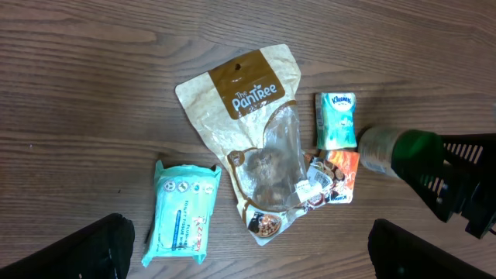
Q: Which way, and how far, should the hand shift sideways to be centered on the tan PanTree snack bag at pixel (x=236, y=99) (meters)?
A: Left 0.014 m
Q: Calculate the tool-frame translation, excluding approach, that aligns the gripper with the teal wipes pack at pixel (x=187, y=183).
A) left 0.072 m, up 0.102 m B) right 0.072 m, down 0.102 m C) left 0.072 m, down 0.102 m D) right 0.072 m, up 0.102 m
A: C) left 0.072 m, down 0.102 m
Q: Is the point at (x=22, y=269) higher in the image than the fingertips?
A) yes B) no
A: B) no
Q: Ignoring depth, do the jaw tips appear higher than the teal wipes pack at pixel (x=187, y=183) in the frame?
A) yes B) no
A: B) no
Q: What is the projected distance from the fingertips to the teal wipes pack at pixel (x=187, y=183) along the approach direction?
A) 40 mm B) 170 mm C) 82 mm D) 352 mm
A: B) 170 mm
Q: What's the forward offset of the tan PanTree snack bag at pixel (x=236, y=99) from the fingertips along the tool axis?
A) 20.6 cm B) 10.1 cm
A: A) 20.6 cm
